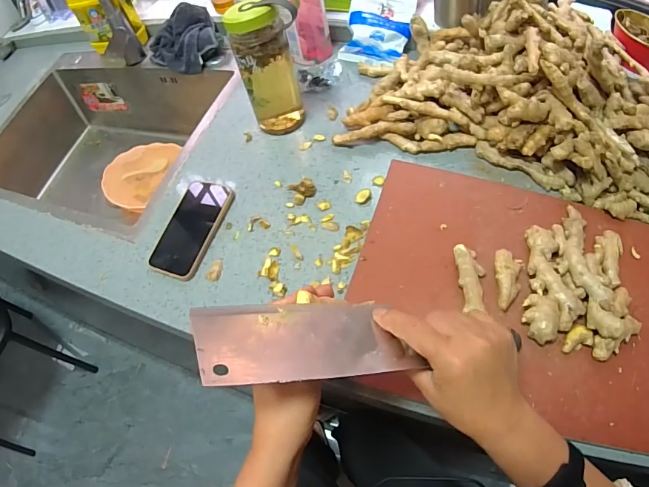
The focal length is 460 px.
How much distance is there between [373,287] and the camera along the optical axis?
1.702ft

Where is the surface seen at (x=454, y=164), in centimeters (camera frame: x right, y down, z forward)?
(18.4, -10.9, 61.3)

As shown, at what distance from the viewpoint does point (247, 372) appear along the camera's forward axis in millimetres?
296

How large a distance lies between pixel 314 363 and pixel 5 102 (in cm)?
108.7

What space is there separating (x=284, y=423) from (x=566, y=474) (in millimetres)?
248

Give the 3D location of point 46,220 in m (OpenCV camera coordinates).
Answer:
(-0.468, -0.042, 0.664)

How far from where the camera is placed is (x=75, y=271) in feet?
1.971

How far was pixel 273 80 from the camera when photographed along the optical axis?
0.593m

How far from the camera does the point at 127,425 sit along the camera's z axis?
4.112 ft

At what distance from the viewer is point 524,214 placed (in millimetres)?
536

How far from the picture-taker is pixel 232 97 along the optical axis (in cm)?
74.5

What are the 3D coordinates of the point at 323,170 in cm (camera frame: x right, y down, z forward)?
(0.0, -10.2, 63.3)

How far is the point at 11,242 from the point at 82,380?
86.0 cm

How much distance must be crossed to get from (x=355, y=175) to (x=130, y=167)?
0.578m

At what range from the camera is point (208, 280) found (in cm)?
56.5

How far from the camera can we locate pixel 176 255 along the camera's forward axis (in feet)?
1.914

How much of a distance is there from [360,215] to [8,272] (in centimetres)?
161.9
